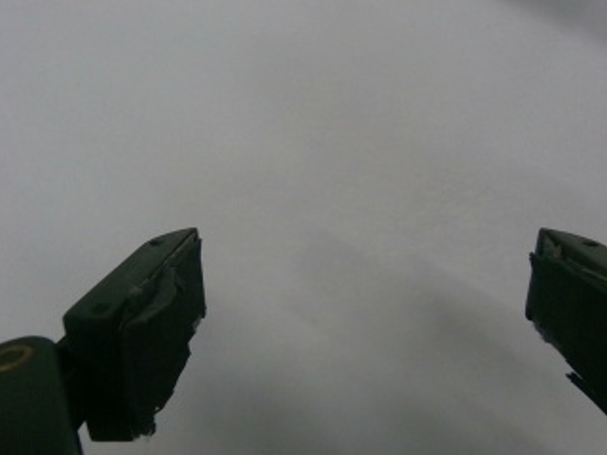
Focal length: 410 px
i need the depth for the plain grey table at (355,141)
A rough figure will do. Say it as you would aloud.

fifteen centimetres

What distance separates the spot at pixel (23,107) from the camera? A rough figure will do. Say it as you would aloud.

sixteen centimetres

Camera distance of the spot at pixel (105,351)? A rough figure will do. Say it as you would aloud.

seven centimetres

